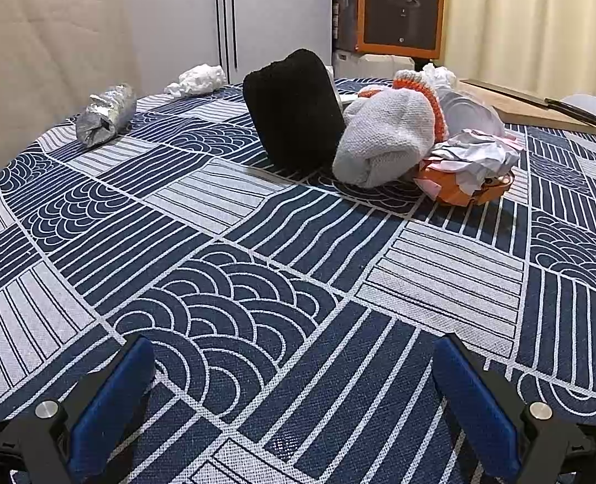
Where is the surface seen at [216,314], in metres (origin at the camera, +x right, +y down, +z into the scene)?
(-0.033, 0.030, 0.134)

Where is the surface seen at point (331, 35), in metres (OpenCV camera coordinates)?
(0.170, -1.023, 1.453)

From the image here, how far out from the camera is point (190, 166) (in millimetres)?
251

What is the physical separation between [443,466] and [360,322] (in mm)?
66

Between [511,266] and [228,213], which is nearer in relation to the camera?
[511,266]

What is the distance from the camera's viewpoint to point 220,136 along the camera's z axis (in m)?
0.305

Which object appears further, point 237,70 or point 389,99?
point 237,70

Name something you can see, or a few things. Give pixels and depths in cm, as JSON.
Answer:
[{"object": "grey glove", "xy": [383, 135], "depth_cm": 17.3}, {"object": "blue patterned cloth", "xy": [236, 281], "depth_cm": 15.0}, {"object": "crumpled orange-and-white wrapper", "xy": [471, 171], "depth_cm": 17.2}, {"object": "foil ball", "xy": [104, 122], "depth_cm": 29.6}, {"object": "black sock roll", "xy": [294, 111], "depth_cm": 20.7}]

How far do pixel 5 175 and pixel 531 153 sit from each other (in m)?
0.567

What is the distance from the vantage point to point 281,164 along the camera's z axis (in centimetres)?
23.5

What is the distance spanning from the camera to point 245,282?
0.493ft

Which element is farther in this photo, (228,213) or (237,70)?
(237,70)

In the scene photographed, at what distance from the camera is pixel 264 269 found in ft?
0.516

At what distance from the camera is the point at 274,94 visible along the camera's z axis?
0.203m

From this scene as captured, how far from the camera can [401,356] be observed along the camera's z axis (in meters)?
0.118

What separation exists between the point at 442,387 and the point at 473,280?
0.227ft

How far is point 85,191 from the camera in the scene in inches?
8.81

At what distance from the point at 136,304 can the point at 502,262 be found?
7.33 inches
